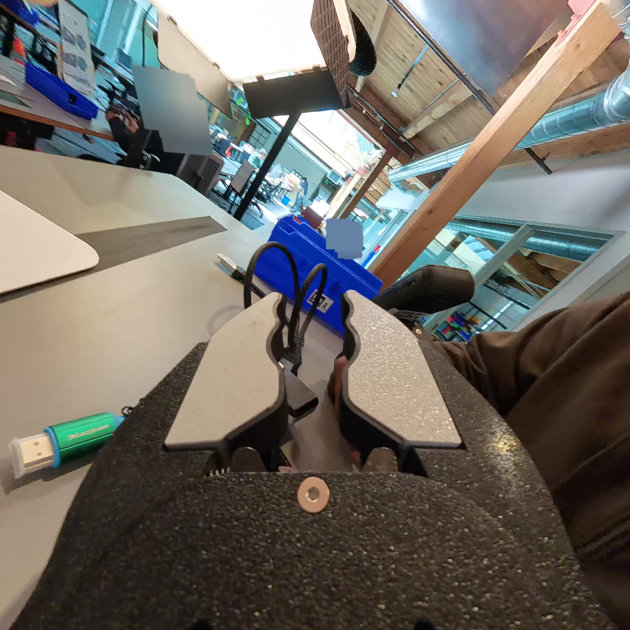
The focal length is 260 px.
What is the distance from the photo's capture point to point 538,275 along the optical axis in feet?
13.205

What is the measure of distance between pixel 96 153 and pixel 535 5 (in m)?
3.597

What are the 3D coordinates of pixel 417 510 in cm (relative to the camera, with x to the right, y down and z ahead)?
(1.8, 3.5, 4.8)

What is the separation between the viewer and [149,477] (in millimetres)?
56

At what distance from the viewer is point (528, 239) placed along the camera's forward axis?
292.1cm

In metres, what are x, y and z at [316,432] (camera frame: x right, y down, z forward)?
(0.001, 0.112, 0.252)

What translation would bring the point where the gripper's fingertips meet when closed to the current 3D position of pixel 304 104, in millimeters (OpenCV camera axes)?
(-20, -432, 412)

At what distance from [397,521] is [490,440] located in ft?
0.106

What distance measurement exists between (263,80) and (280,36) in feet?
0.381

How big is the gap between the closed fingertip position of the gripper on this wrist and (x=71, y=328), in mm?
171

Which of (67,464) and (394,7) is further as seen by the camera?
(394,7)

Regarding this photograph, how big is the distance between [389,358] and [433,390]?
16 mm

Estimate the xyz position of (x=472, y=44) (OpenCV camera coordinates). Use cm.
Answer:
(91.6, -157.4, 153.9)

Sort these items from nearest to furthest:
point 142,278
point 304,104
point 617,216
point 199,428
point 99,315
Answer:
1. point 199,428
2. point 99,315
3. point 142,278
4. point 304,104
5. point 617,216

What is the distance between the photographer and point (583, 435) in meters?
0.301

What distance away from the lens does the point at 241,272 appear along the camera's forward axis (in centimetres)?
40.0

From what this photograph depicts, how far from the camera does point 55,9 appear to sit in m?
1.660

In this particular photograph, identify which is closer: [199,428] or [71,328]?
[199,428]

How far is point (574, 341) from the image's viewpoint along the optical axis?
0.350 meters

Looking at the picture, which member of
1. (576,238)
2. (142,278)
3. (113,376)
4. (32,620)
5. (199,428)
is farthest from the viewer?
(576,238)

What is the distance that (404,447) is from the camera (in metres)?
0.062

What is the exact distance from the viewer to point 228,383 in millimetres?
78

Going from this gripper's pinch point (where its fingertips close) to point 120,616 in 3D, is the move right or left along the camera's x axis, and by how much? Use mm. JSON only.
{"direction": "left", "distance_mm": 27}

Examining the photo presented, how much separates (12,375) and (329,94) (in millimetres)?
624

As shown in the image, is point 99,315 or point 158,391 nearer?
point 158,391

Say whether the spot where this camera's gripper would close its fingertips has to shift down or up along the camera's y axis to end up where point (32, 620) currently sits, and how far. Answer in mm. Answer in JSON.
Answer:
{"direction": "down", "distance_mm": 55}

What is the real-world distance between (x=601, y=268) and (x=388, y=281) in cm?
154.2
